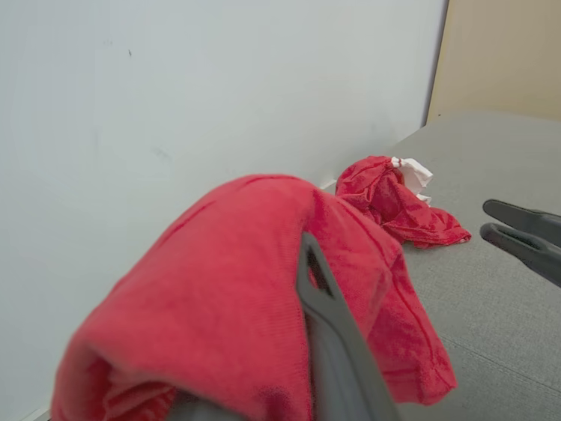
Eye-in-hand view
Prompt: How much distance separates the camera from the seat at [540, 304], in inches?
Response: 16.9 in.

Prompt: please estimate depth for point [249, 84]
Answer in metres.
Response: 0.772 m.

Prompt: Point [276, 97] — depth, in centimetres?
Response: 85.1 cm.

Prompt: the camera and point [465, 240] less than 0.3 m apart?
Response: No.

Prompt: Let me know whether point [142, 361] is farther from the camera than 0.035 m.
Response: Yes.

